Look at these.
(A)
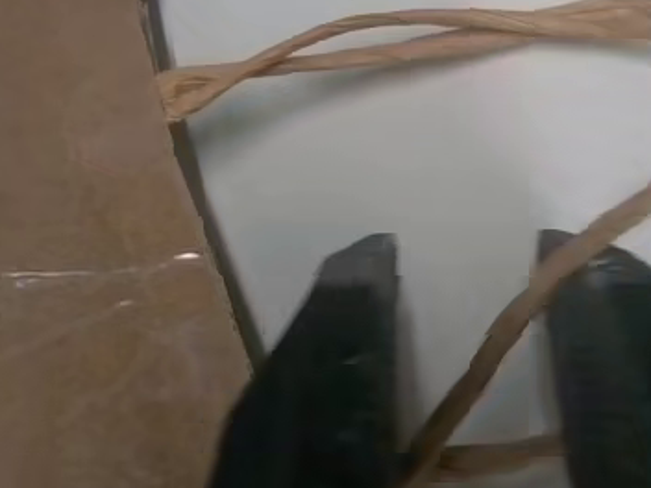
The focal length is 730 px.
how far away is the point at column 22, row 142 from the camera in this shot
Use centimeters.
about 11.0cm
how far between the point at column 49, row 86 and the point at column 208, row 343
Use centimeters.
about 4.8cm
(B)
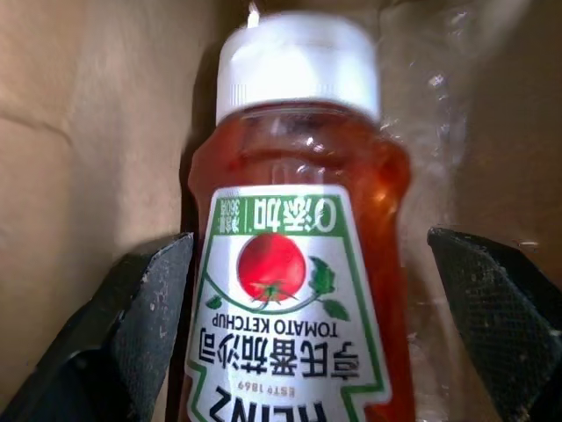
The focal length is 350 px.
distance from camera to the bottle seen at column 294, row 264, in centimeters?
about 8.4cm
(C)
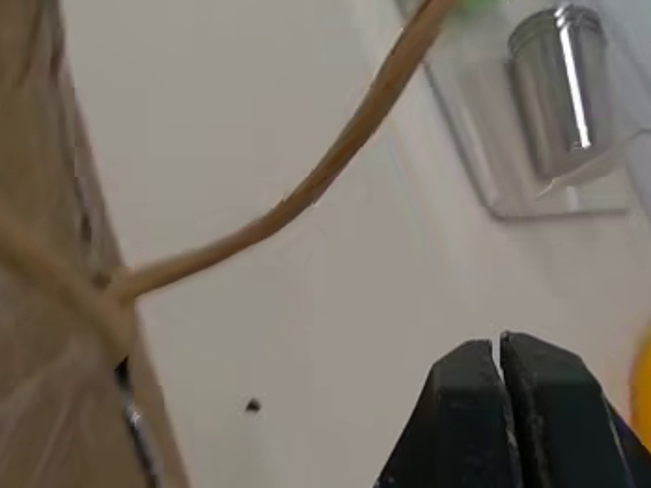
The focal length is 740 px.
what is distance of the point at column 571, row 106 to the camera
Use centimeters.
about 45.2cm
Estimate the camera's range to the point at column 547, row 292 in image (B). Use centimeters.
about 6.3cm
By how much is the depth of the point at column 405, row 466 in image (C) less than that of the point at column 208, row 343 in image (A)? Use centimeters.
3.1cm
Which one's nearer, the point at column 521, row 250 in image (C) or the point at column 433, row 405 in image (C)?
the point at column 433, row 405 in image (C)
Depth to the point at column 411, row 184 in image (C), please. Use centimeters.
about 38.7cm
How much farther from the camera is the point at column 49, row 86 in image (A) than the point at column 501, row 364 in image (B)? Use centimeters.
4.4cm
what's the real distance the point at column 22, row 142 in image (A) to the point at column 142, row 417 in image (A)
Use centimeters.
about 4.4cm
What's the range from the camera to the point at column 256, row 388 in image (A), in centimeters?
about 7.5cm
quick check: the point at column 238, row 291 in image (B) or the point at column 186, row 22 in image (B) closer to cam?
the point at column 238, row 291 in image (B)
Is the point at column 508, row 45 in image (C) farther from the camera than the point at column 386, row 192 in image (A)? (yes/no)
yes
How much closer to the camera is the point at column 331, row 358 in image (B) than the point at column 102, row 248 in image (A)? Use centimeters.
3.0cm
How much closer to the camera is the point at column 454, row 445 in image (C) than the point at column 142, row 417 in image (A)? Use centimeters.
2.9cm
